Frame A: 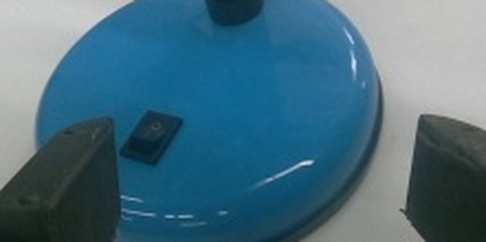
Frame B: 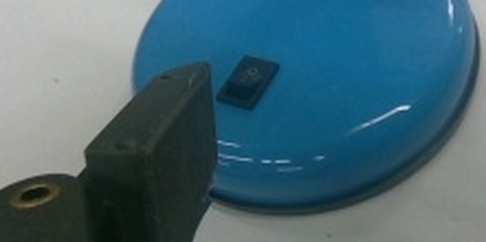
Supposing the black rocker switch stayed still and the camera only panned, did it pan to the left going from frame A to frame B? yes
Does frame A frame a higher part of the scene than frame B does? yes
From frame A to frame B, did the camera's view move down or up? down
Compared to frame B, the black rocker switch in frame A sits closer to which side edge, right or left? left
